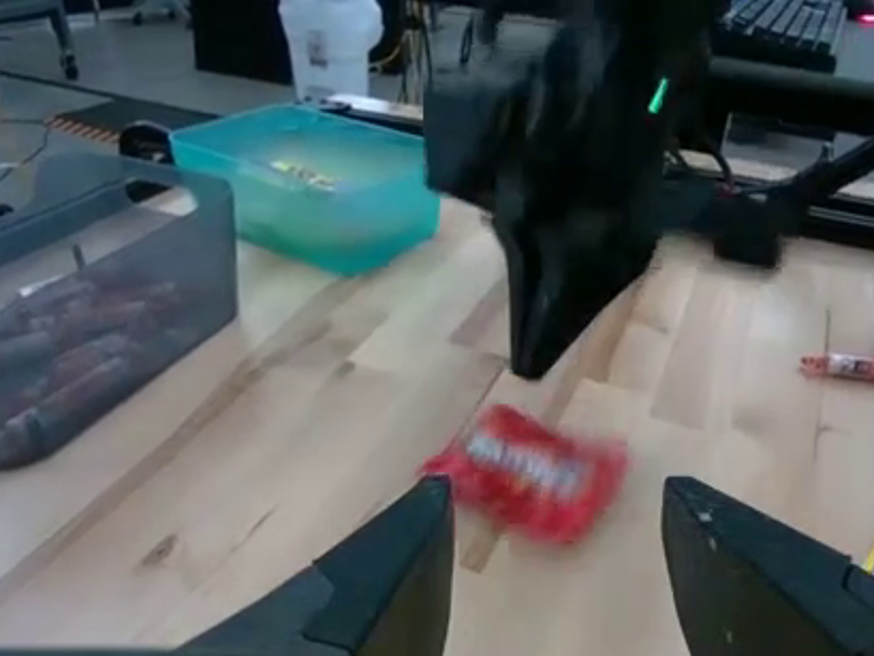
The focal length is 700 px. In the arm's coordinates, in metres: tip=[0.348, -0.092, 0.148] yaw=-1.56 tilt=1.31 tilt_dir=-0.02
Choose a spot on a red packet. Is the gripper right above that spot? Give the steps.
Red packet: pixel (526, 473)
Spot straight below the gripper: below the picture
Error right in the picture ≈ 0.018 m
Error up in the picture ≈ 0.152 m
Picture right, in the arm's axes = (cos(yaw), sin(yaw)) = (cos(-1.56), sin(-1.56)) = (0.011, -1.000)
Picture up, in the arm's axes = (-sin(yaw), cos(yaw)) = (1.000, 0.011)
Move = error right · picture right + error up · picture up = 0.018 · (0.011, -1.000) + 0.152 · (1.000, 0.011) = (0.152, -0.016) m
Target = tip + move = (0.348, -0.092) + (0.152, -0.016) = (0.500, -0.108) m
Length of the move = √(0.152² + (-0.016)²) = 0.153 m
Lined up (within 0.02 m)? 0.153 ≥ 0.02, so no
